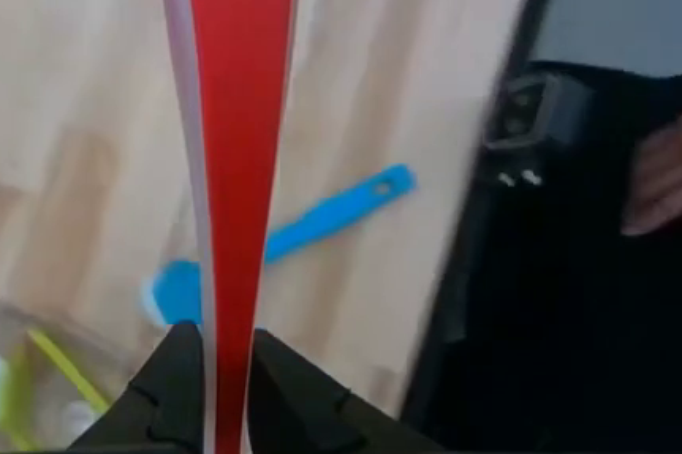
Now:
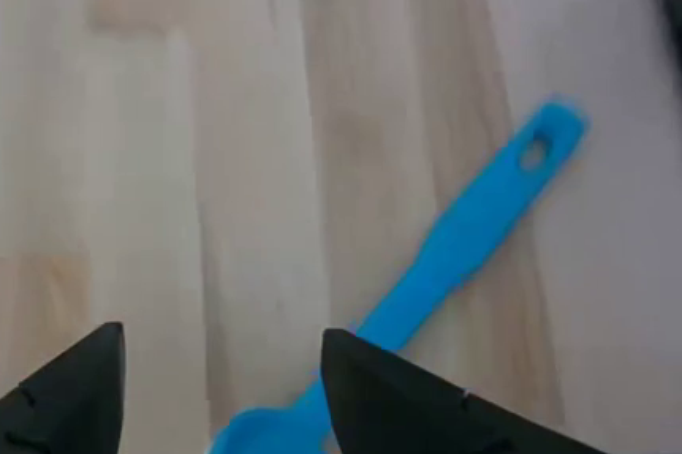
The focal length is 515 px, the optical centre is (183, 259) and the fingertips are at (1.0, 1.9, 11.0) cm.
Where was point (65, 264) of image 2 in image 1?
[113, 147]
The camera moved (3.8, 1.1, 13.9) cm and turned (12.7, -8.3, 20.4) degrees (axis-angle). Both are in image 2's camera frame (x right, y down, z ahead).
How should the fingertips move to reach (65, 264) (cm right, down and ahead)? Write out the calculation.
In image 1: (113, 147)
Lens distortion: small
Without the rotation = (113, 147) rotated by (-12.7, 8.3, -20.4) degrees = (174, 279)
Shift in x = 174 - 65 = 109 px
Pixels from centre = 174 - 183 = -9 px
Depth = (focal length * move right - pixels from centre * move ahead) / shift = (515 * 3.8 - (-9) * 13.9) / 109 = (1957 - (-125.1)) / 109 = 2082.1 / 109 = 19.1 cm
Right of the camera = (x - centre x) * depth / focal length = (65 - 183) * 19.1 / 515 = -4.4 cm
Down from the camera = (y - centre y) * depth / focal length = (264 - 259) * 19.1 / 515 = 0.2 cm
Offset = (right, down, depth) - fingertips = (-4.4, 0.2, 19.1) - (1.0, 1.9, 11.0) = (-5.4, -1.7, 8.1) cm
If I closed now, would that point be between the fingertips? no
